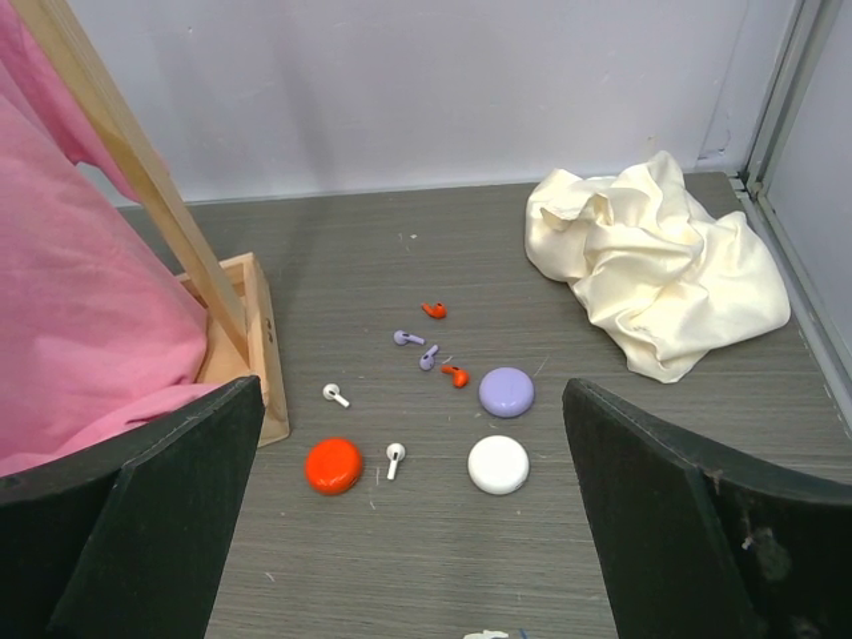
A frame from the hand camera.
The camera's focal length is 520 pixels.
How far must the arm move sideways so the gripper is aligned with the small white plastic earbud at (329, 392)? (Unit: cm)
left 8.5 cm
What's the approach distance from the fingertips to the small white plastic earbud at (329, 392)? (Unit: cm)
roughly 19.6 cm
